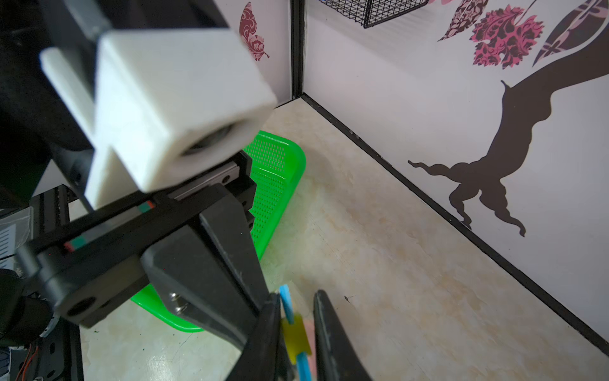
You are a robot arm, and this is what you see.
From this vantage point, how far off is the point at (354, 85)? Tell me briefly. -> The point at (354, 85) lies at roughly 23.4in from the camera.
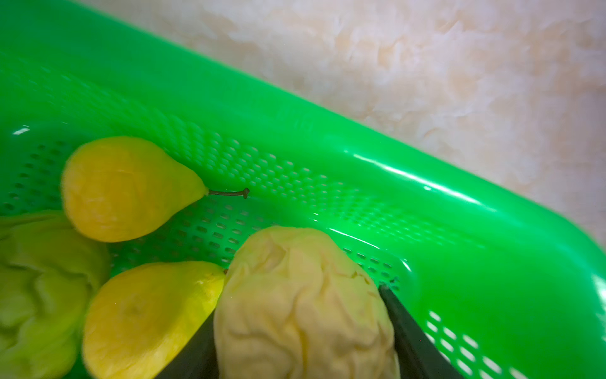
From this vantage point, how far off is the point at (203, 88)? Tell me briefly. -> The point at (203, 88) lies at roughly 2.6in from the camera.
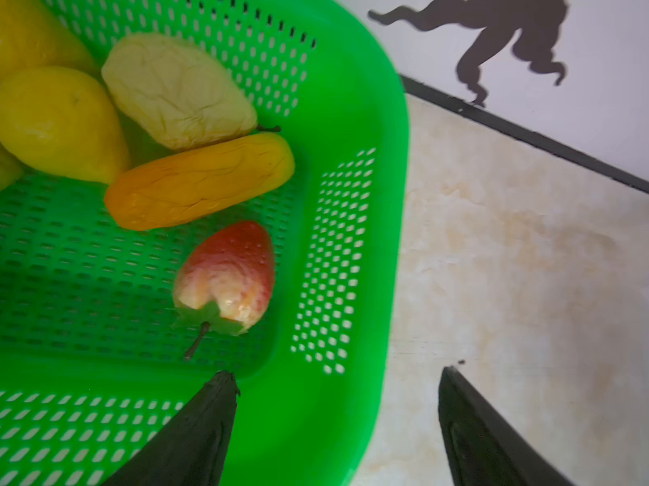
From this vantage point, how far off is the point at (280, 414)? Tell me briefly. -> The point at (280, 414) lies at roughly 6.4in from the camera.
